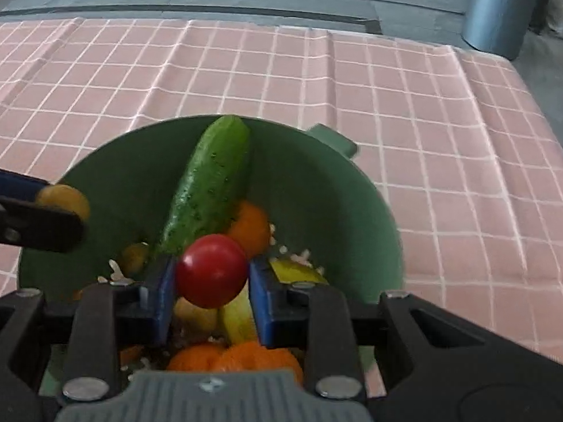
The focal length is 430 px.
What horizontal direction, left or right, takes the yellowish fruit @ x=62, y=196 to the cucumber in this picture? right
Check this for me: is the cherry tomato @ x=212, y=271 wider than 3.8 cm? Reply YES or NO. NO
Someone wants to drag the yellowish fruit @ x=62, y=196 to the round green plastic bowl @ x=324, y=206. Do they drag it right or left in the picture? right
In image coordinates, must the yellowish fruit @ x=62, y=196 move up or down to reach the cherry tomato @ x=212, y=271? down
